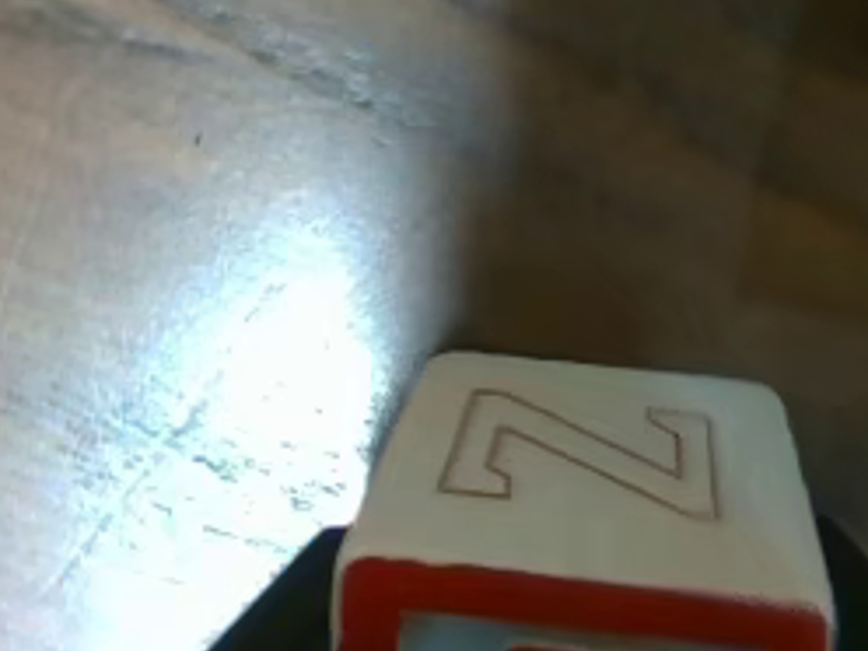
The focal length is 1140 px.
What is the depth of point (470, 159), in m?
0.09
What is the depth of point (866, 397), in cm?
9.5
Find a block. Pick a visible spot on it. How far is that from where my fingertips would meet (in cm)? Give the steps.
Where the fingertips would meet: at (553, 608), depth ≈ 9.5 cm
Block: at (579, 582), depth ≈ 6.9 cm
Forward = object depth - fingertip depth = 6.9 - 9.5 = -2.6 cm
Right of the fingertips ≈ 0.2 cm
Down from the fingertips ≈ -1.1 cm
Straight-line distance = √(forward² + right² + down²) = √((-2.6)² + 0.2² + (-1.1)²) = 2.8 cm
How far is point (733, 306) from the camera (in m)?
0.09
